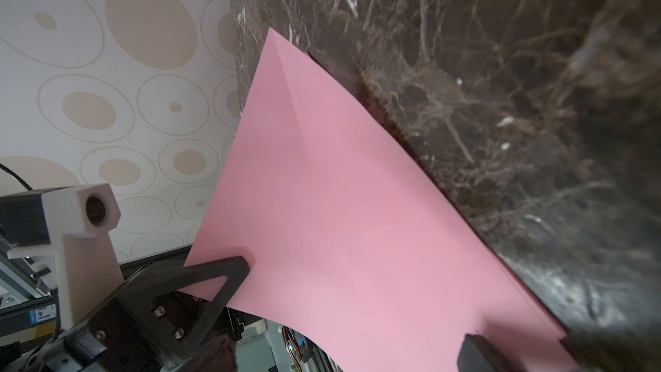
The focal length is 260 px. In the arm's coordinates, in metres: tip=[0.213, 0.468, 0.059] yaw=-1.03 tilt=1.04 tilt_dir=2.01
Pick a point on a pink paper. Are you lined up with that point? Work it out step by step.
Pink paper: at (375, 272)
Where the gripper would land if lowered straight down: (430, 305)
Gap right in the picture ≈ -0.038 m
Gap up in the picture ≈ -0.007 m (measured parallel to the ground, though from here the point appears above the landing spot)
Picture right, in the arm's axes = (cos(yaw), sin(yaw)) = (cos(-1.03), sin(-1.03)) = (0.515, -0.857)
Picture up, in the arm's axes = (-sin(yaw), cos(yaw)) = (0.857, 0.515)
Move = gap right × picture right + gap up × picture up = -0.038 × (0.515, -0.857) + (-0.007) × (0.857, 0.515) = (-0.026, 0.029) m
Target = tip + move = (0.213, 0.468) + (-0.026, 0.029) = (0.187, 0.497) m
Length of the move = √((-0.026)² + 0.029²) = 0.039 m
Lined up (within 0.02 m)? 0.039 ≥ 0.02, so no
